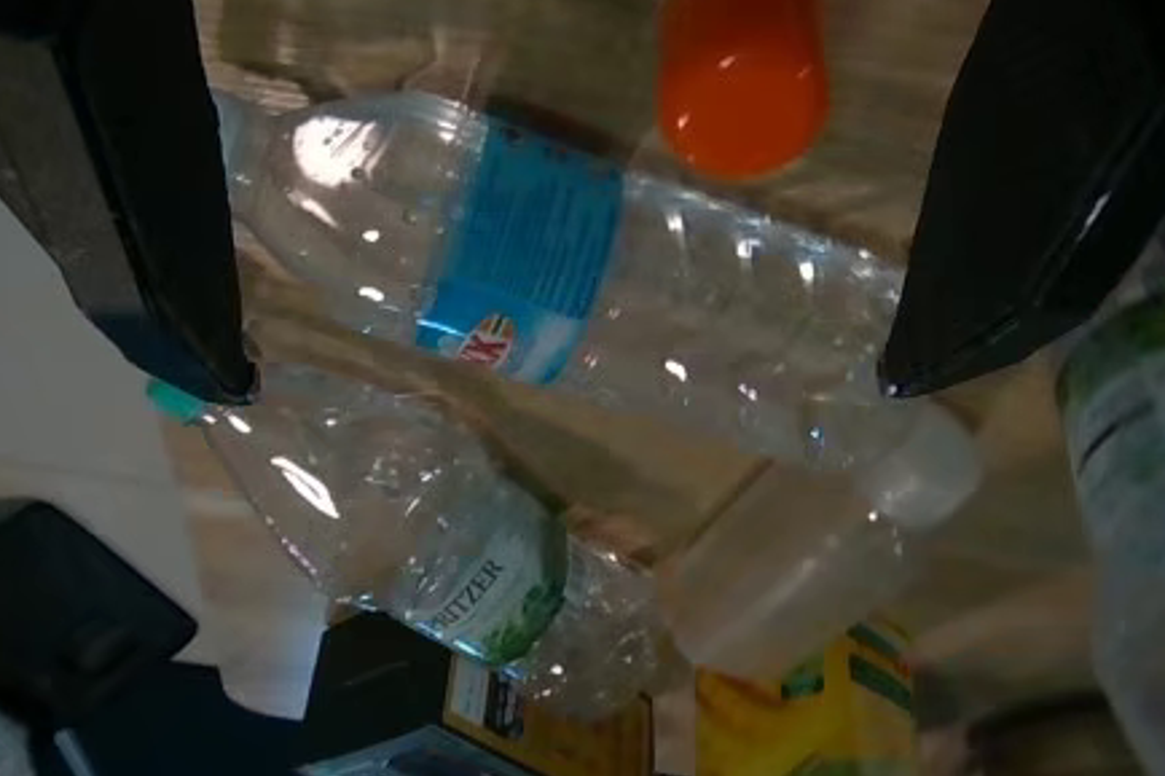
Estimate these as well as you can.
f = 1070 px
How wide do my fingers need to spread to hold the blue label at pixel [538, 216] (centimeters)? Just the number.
3.6
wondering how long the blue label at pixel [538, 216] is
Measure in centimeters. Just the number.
5.3
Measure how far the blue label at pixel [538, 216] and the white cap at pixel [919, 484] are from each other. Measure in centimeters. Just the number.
13.8
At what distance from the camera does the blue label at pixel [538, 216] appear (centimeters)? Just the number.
23.9
